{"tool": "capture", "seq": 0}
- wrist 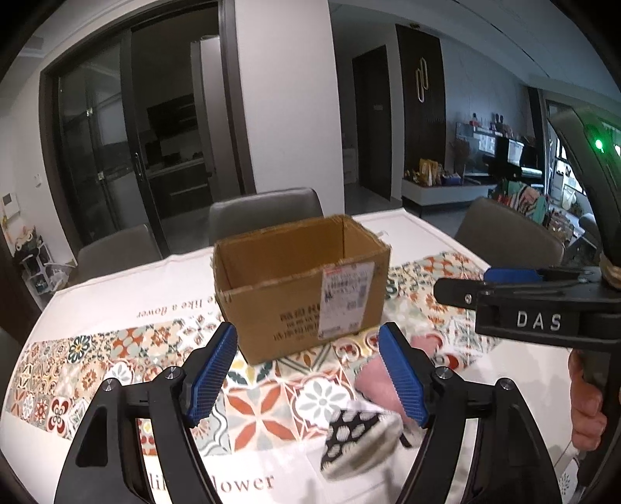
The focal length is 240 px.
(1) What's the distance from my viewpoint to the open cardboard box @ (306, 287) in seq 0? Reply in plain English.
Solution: The distance from the camera to the open cardboard box @ (306, 287) in seq 0 comes out to 0.286m.
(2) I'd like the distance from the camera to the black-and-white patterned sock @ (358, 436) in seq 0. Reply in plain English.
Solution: The distance from the camera to the black-and-white patterned sock @ (358, 436) in seq 0 comes out to 0.188m.
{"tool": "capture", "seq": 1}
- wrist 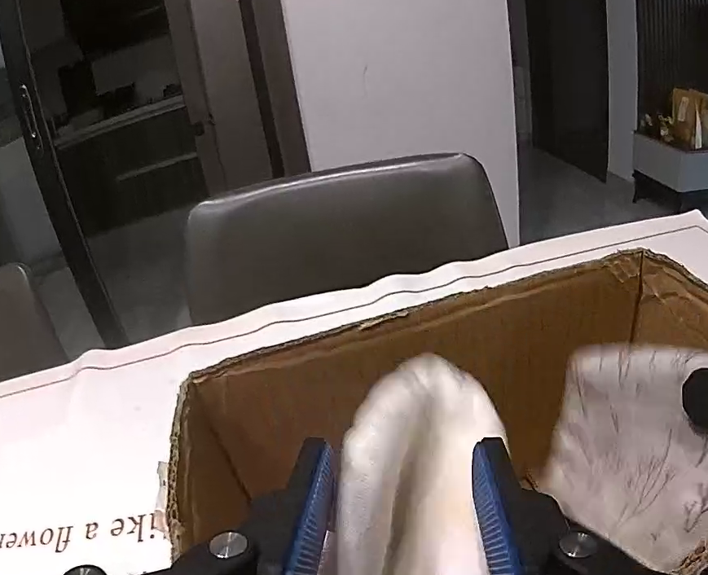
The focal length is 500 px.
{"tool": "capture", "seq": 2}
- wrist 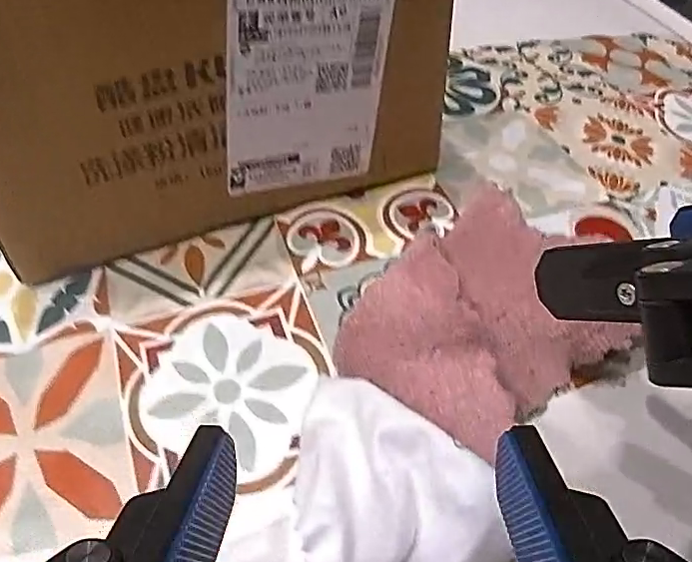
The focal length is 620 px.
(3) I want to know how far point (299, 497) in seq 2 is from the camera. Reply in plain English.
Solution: Looking through the camera, point (299, 497) in seq 2 is about 0.206m away.
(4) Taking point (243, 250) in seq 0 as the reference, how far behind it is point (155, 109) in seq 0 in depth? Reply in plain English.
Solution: The front-to-back separation from point (243, 250) in seq 0 back to point (155, 109) in seq 0 is 1.954m.
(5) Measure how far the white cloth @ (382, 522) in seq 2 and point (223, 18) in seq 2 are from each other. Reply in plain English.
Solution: A string stretched from the white cloth @ (382, 522) in seq 2 to point (223, 18) in seq 2 would measure 0.196m.
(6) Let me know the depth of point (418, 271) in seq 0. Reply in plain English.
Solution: From the lens, point (418, 271) in seq 0 is about 0.499m away.
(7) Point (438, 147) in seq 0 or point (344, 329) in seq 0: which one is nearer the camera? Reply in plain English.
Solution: For point (438, 147) in seq 0 versus point (344, 329) in seq 0, closer to the camera is point (344, 329) in seq 0.
